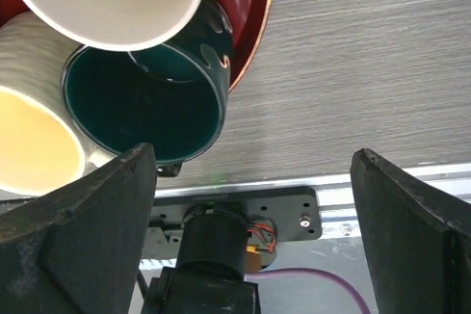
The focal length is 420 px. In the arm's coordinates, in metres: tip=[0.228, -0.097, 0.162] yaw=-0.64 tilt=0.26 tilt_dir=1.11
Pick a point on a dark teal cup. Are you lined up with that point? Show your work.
Dark teal cup: pixel (144, 95)
Spot straight below the gripper: (264, 10)
Offset right in the picture ≈ -0.082 m
Offset up in the picture ≈ -0.061 m
Picture right, in the arm's axes = (cos(yaw), sin(yaw)) = (cos(-0.64), sin(-0.64)) = (0.802, -0.597)
Picture up, in the arm's axes = (-sin(yaw), cos(yaw)) = (0.597, 0.802)
Move = offset right · picture right + offset up · picture up = -0.082 · (0.802, -0.597) + (-0.061) · (0.597, 0.802) = (-0.102, 0.000) m
Target = tip + move = (0.228, -0.097) + (-0.102, 0.000) = (0.126, -0.097) m
Distance to move = √((-0.102)² + 0.000²) = 0.102 m
Lined up (within 0.02 m)? 0.102 ≥ 0.02, so no
